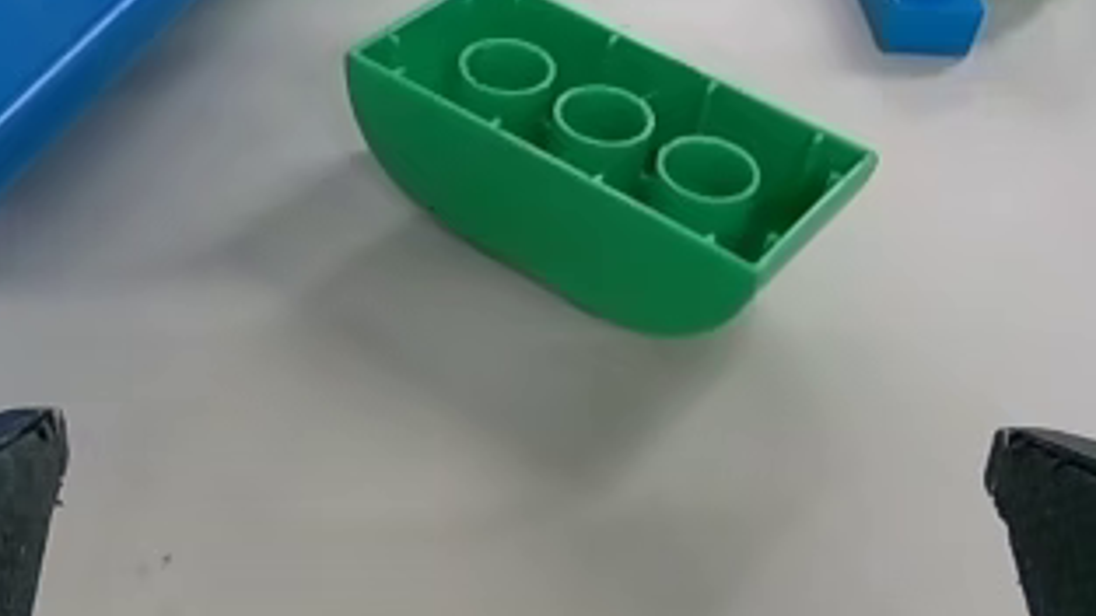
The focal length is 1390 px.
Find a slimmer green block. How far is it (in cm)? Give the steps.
Location: (593, 162)
Edges: (354, 53), (790, 260)
Span in the image = √((790 − 354)² + (260 − 53)²) = 483 px
True span ≈ 6.3 cm
Distance = focal length × true span ÷ span in the image = 1390 × 6.3 ÷ 483 = 18.1 cm
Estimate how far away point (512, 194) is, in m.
0.18
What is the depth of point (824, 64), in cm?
23.5
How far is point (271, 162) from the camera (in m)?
0.21
